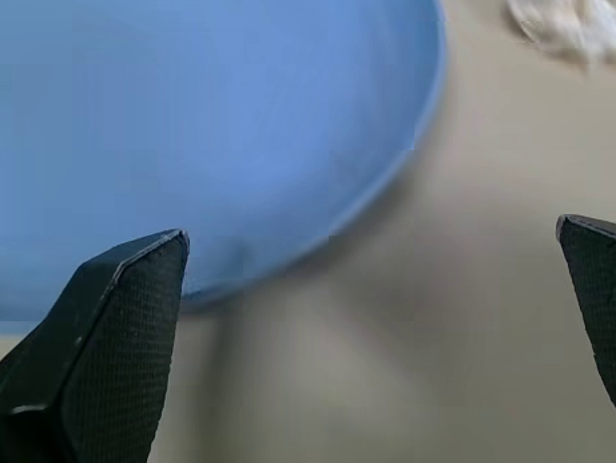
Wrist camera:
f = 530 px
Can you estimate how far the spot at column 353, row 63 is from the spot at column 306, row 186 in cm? 5.3
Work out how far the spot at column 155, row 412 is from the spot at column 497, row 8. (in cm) 19.3
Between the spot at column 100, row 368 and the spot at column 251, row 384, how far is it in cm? 5.4
